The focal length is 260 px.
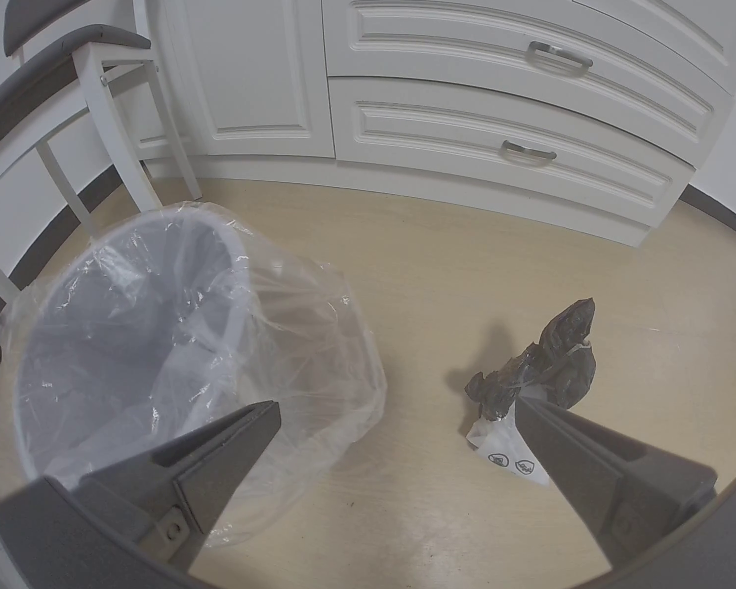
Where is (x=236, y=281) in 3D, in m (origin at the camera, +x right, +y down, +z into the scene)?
(-0.073, -0.006, 0.135)

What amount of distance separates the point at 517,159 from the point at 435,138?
0.552 feet

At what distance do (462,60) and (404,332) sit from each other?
452 millimetres

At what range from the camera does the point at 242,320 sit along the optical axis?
0.391 ft

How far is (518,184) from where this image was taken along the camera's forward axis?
0.449 metres

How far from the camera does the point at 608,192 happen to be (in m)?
0.377

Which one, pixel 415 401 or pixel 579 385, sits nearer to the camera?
pixel 579 385

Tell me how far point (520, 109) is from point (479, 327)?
0.387m

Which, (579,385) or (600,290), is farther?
(600,290)

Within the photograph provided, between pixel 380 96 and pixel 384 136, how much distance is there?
82 millimetres

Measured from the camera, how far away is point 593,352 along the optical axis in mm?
323

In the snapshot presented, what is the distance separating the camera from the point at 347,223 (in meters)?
0.526

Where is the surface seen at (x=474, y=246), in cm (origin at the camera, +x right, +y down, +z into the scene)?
(21.0, -9.3, 47.2)

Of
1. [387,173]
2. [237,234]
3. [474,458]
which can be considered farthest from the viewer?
[387,173]

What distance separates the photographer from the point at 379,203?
564 mm

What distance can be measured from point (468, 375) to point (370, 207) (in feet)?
1.326

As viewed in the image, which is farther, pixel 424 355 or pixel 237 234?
pixel 424 355

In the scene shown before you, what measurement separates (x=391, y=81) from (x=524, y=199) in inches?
14.58

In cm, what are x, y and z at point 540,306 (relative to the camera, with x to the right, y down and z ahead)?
(29.6, 2.5, 38.4)

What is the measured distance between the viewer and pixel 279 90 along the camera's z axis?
423mm

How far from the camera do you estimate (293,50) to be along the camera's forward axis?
351 mm

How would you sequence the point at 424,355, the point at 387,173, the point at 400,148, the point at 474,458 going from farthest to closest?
the point at 387,173
the point at 400,148
the point at 424,355
the point at 474,458

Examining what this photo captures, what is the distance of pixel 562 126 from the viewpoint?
0.325 meters
